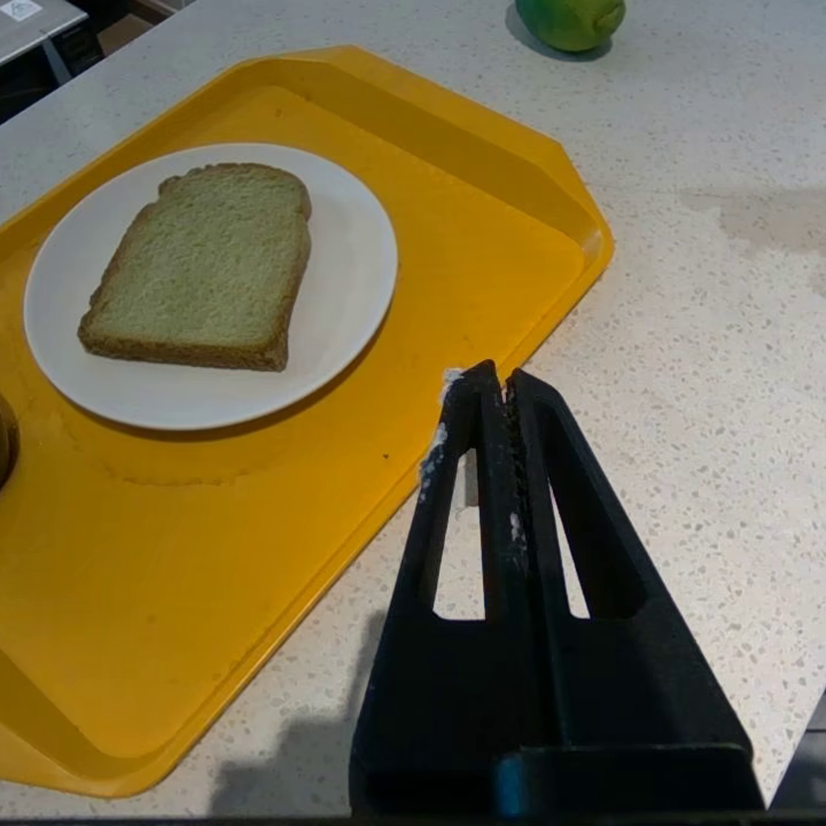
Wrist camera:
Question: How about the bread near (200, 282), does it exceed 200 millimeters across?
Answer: nope

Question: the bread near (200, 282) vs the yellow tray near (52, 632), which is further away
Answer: I think the bread.

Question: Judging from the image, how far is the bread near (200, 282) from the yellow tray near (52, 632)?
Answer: Estimated: 7.2 inches.

